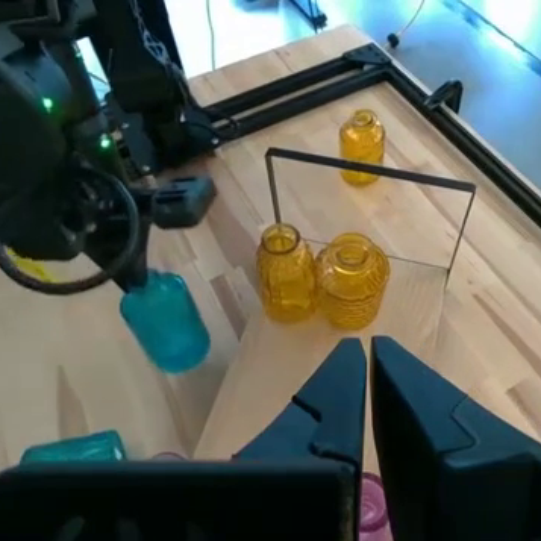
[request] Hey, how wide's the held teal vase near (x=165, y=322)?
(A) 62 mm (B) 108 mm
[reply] (A)
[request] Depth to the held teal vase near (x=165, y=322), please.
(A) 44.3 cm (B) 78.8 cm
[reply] (A)
